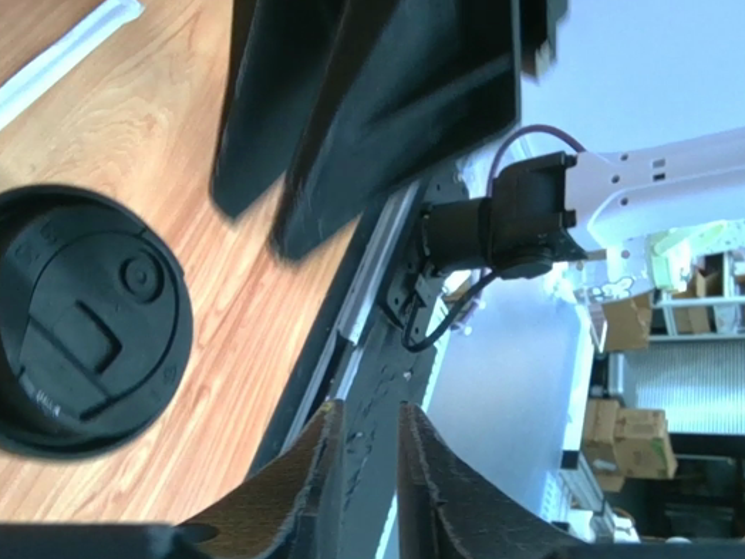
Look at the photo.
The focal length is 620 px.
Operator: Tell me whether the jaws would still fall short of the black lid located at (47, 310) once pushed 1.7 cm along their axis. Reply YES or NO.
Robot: YES
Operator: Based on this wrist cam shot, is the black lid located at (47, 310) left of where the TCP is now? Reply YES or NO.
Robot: YES
